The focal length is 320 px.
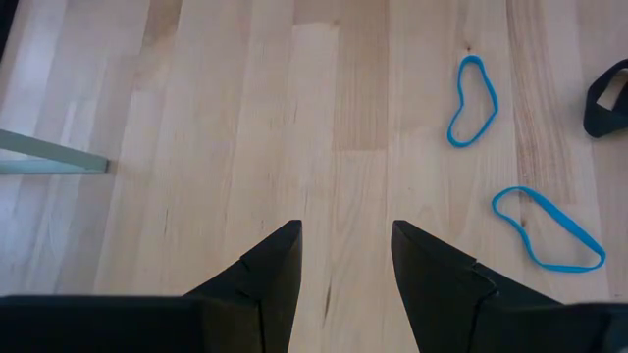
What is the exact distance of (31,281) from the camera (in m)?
0.335

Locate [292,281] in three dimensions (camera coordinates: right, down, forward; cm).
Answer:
(-0.6, 2.7, 8.4)

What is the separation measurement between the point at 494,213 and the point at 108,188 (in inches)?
14.39

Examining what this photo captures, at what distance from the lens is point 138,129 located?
34.0 centimetres

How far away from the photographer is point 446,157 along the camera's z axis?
247mm

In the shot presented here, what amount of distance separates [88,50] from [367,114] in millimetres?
363

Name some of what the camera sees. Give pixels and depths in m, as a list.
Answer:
- small black clip (606, 96): 0.223 m

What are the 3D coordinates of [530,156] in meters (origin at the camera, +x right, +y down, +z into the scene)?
(0.156, -0.017, 0.231)

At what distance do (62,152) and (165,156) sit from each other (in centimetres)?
8.9

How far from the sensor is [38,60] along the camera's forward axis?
0.412 metres

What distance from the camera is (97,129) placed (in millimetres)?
357

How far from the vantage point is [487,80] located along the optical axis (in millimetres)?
249

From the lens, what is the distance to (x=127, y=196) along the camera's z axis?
1.065ft

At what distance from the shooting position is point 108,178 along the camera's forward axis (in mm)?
337

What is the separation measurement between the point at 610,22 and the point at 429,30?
0.422 feet

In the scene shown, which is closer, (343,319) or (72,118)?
(343,319)

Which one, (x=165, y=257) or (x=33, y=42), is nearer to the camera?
(x=165, y=257)
